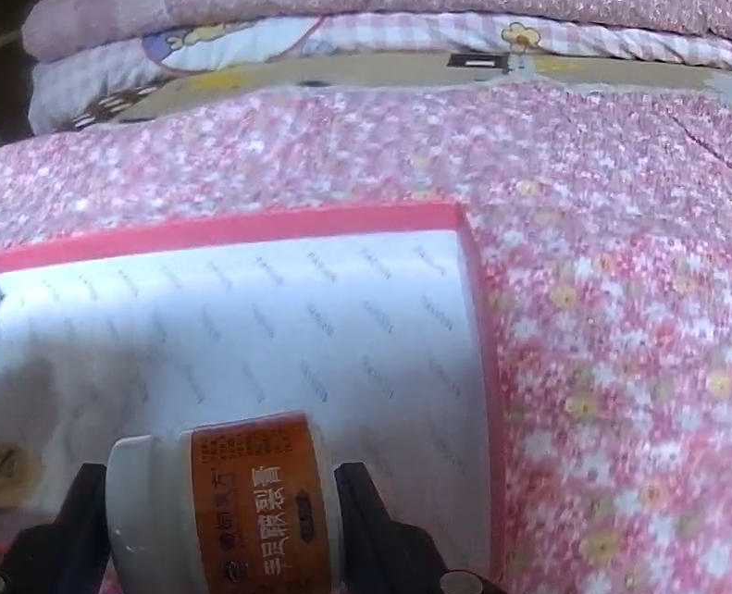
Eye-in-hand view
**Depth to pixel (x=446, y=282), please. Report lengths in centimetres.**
26.8 centimetres

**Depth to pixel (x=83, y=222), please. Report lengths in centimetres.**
36.4 centimetres

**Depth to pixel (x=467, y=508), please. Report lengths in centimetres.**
18.9 centimetres

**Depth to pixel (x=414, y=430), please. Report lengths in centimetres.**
21.3 centimetres

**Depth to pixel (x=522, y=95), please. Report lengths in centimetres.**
49.2 centimetres

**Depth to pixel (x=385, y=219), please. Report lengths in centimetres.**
26.9 centimetres

